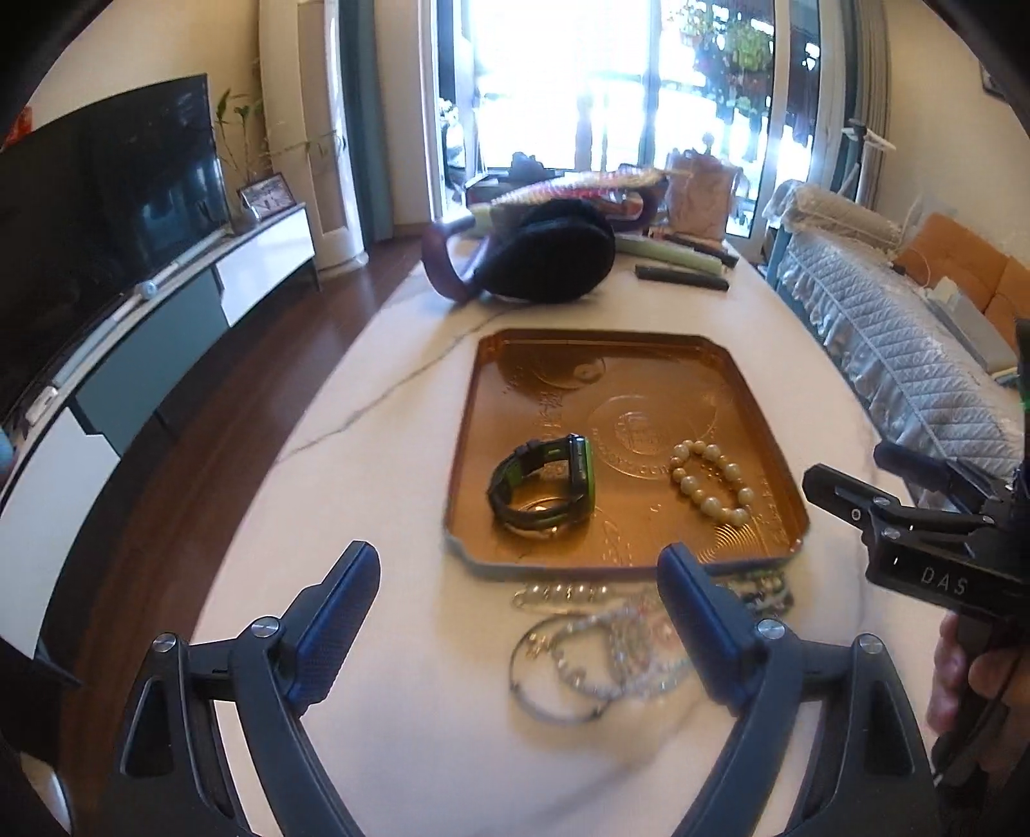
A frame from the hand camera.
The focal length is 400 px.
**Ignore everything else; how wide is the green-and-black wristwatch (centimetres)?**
roughly 6.4 centimeters

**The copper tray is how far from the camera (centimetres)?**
roughly 34.0 centimeters

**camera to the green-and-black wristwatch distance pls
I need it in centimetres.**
roughly 25.9 centimeters

